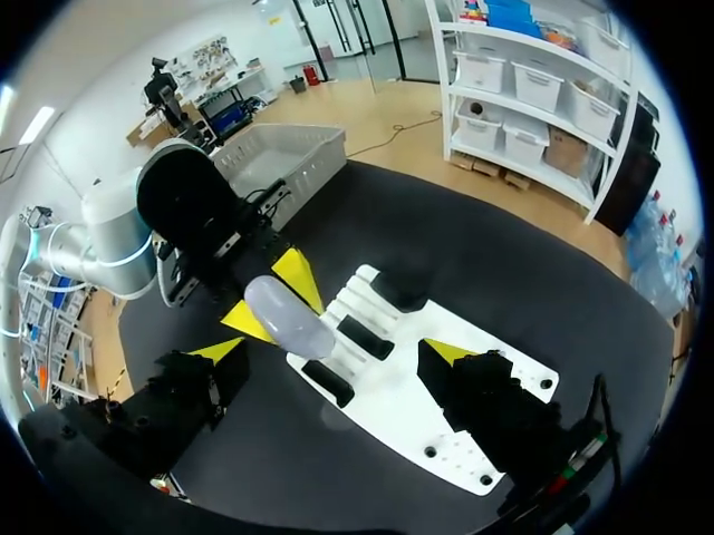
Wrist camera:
Question: What distance is the spot at (375, 289) from the camera at? Reply in plain English.
Answer: The z-distance from the camera to the spot at (375, 289) is 25.7cm.

Question: Checking: how far is the spot at (296, 377) from my camera right now? Reply in plain English.
Answer: In this image, the depth of the spot at (296, 377) is roughly 25.2cm.

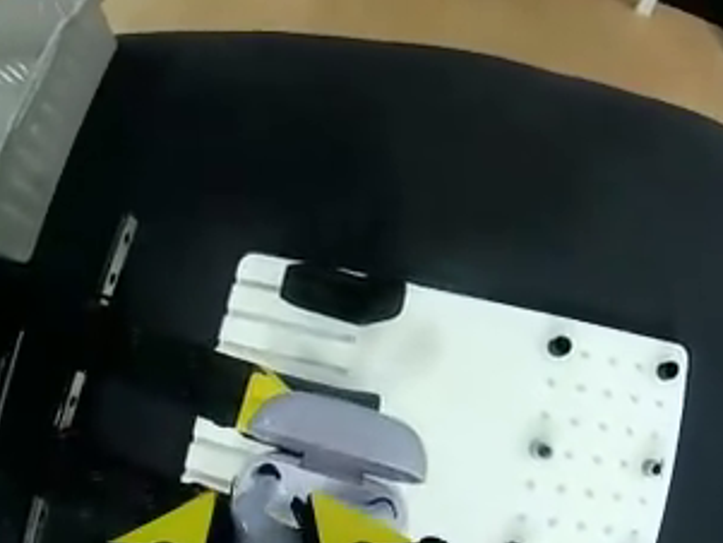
Question: What distance is the spot at (630, 496) from the camera at? Reply in plain English.
Answer: The z-distance from the camera to the spot at (630, 496) is 25.6cm.

Question: Checking: how far is the spot at (330, 200) from my camera right now? Reply in plain English.
Answer: In this image, the depth of the spot at (330, 200) is roughly 32.6cm.

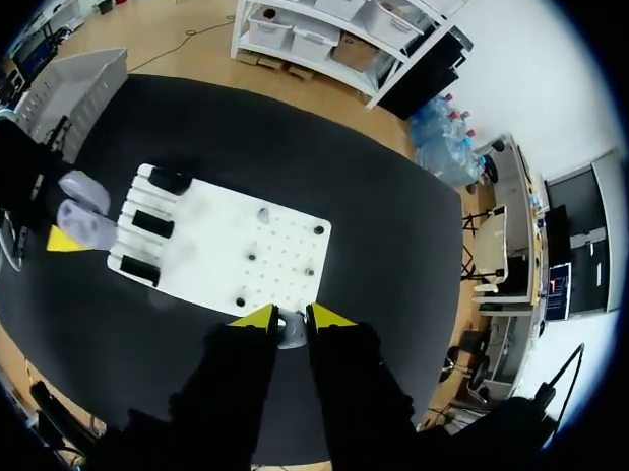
Question: What distance is the spot at (162, 180) from the camera at? Reply in plain English.
Answer: The z-distance from the camera to the spot at (162, 180) is 21.2cm.

Question: Checking: how far is the spot at (153, 334) from my camera right now? Reply in plain English.
Answer: In this image, the depth of the spot at (153, 334) is roughly 20.5cm.

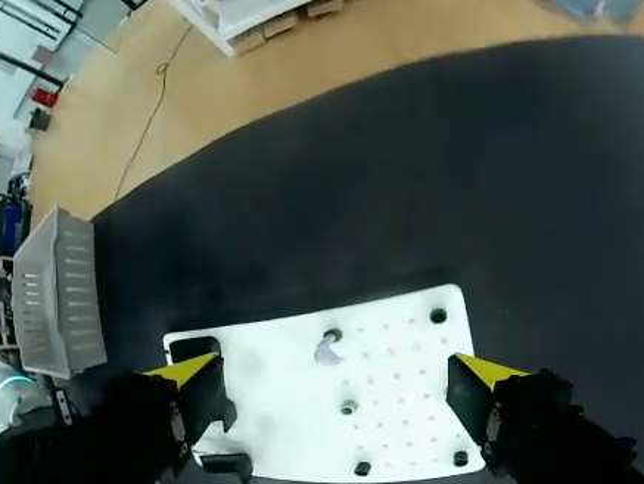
Question: What distance is the spot at (602, 132) from the camera at? Reply in plain English.
Answer: The z-distance from the camera to the spot at (602, 132) is 17.4cm.

Question: Checking: how far is the spot at (448, 176) from my camera right now? Reply in plain English.
Answer: In this image, the depth of the spot at (448, 176) is roughly 22.3cm.

